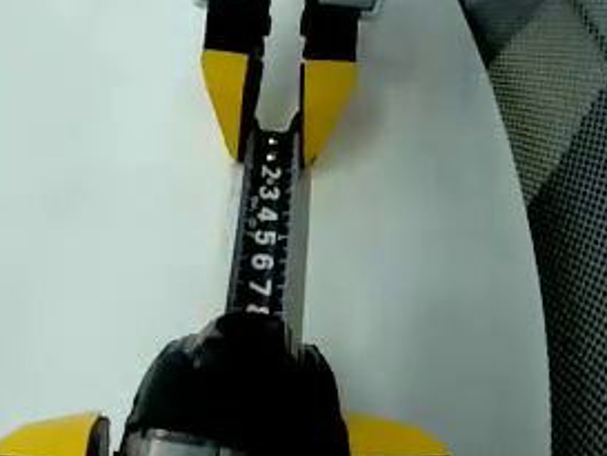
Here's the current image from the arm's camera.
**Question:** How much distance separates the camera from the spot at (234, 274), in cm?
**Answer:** about 17.9 cm

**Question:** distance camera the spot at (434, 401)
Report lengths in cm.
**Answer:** about 16.7 cm

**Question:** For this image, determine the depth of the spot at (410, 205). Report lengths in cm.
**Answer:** about 20.9 cm

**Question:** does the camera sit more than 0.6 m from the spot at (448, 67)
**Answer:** no

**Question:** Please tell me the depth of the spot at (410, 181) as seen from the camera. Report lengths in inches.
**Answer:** about 8.5 in

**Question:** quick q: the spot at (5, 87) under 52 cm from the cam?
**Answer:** yes

